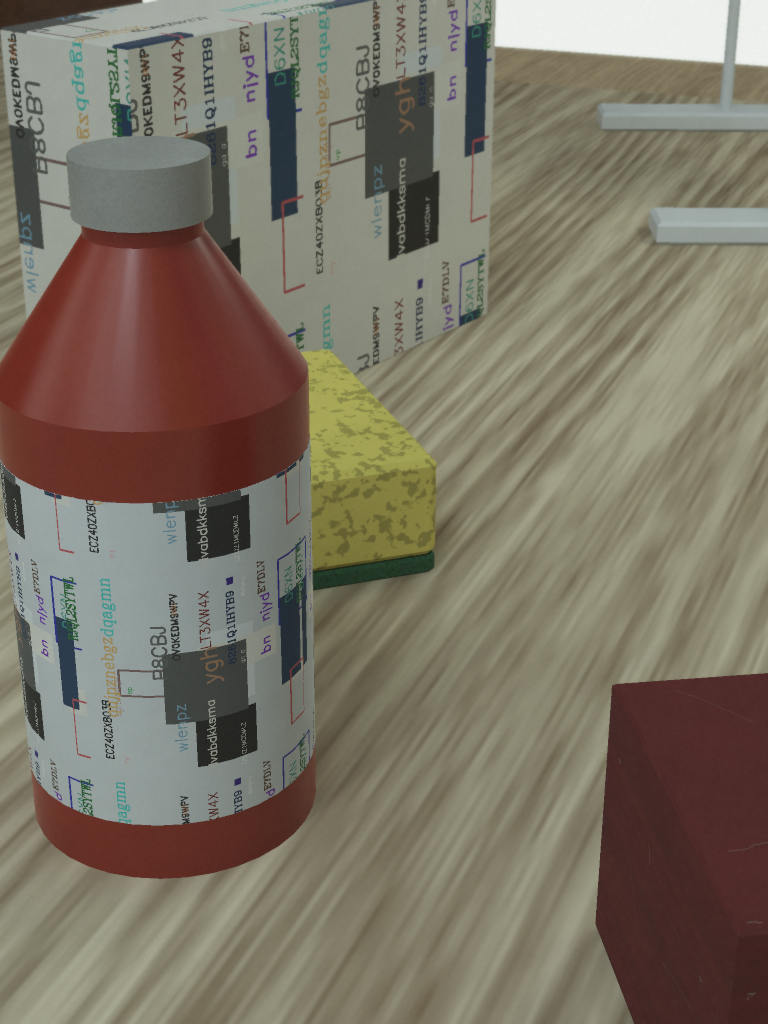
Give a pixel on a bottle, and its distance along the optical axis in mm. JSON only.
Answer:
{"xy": [159, 533], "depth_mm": 357}

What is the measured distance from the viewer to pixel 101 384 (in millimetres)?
349

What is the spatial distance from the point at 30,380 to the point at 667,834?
0.521ft

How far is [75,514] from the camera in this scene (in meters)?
0.36

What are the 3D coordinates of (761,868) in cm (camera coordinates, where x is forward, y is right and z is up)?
(29.6, 6.5, -6.2)

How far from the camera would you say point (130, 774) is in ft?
1.26

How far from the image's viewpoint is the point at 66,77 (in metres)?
0.57

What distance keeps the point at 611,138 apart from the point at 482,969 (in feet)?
2.57

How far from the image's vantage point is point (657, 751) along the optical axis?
12.96 inches

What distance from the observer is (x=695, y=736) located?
0.33m

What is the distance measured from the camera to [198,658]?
372 millimetres

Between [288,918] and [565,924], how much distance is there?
0.203ft

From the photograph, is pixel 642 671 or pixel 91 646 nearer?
pixel 91 646

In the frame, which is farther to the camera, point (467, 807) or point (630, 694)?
point (467, 807)

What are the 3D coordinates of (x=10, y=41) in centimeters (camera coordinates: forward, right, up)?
(57.6, -12.6, 15.9)

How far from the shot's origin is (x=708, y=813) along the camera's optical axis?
311 mm

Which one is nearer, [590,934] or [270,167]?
[590,934]

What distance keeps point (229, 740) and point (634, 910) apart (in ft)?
0.32
